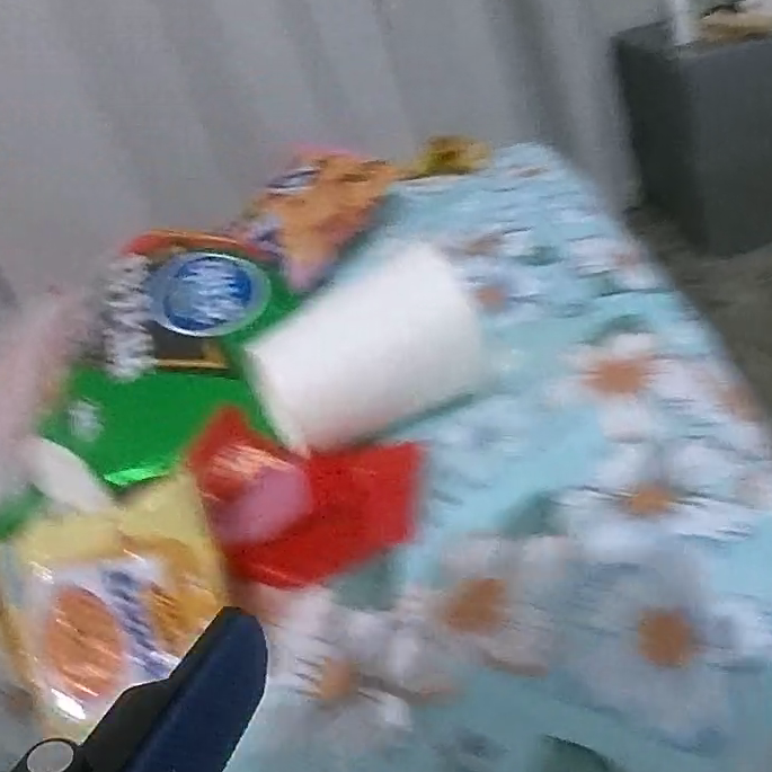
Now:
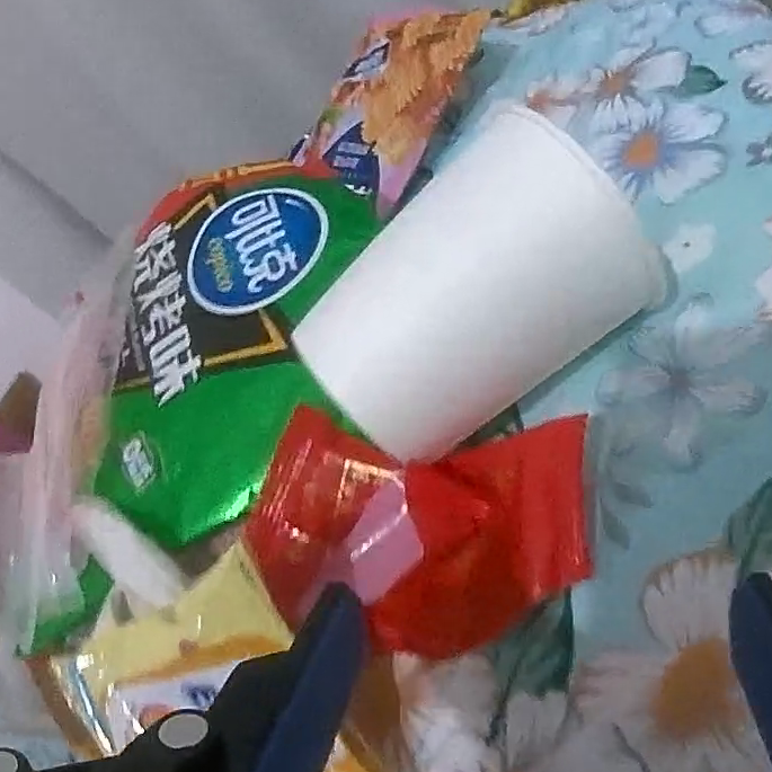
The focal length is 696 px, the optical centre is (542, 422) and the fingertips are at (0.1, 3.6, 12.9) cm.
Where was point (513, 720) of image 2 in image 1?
[348, 628]
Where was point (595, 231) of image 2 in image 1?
[453, 336]
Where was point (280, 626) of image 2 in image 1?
[197, 533]
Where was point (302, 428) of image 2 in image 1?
[224, 422]
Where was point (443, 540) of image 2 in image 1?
[317, 505]
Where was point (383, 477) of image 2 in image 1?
[277, 465]
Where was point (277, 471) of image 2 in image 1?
[197, 449]
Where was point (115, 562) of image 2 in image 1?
[54, 483]
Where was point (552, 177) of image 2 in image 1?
[436, 294]
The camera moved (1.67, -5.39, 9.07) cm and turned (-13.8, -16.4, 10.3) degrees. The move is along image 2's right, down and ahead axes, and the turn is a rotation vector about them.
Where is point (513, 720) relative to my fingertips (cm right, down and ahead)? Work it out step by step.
Match in image 1: (348, 628)
Lens distortion: large, but it has little effect on this depth
With the camera's turn undone = (348, 628) rotated by (13.8, 16.4, -10.3) degrees = (578, 463)
Parallax in y = 463 - 720 = -257 px
Pixels from centre = 463 - 422 = 41 px
Depth = (focal length * move down - pixels from centre * move ahead) / parallax = (696 * (-5.39) - 41 * 9.07) / (-257) = (-3751.44 - 371.87) / (-257) = -4123.31 / (-257) = 16.0 cm
Right of the camera: about -0.7 cm
Down from the camera: about 7.3 cm
Offset = (right, down, depth) - fingertips = (-0.7, 7.3, 16.0) - (0.1, 3.6, 12.9) = (-0.8, 3.7, 3.1) cm
Between the fingers? no
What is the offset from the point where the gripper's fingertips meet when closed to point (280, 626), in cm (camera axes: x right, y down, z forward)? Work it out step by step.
Match in image 1: (197, 533)
Lens distortion: large, but it has little effect on this depth
With the camera's turn undone = (197, 533) rotated by (13.8, 16.4, -10.3) degrees = (431, 399)
Parallax in y = 399 - 626 = -227 px
Pixels from centre = 399 - 422 = -23 px
Depth = (focal length * move down - pixels from centre * move ahead) / parallax = (696 * (-5.39) - (-23) * 9.07) / (-227) = (-3751.44 - (-208.61)) / (-227) = -3542.83 / (-227) = 15.6 cm
Right of the camera: about -6.4 cm
Down from the camera: about 5.0 cm
Offset = (right, down, depth) - fingertips = (-6.4, 5.0, 15.6) - (0.1, 3.6, 12.9) = (-6.5, 1.4, 2.7) cm
Between the fingers? no
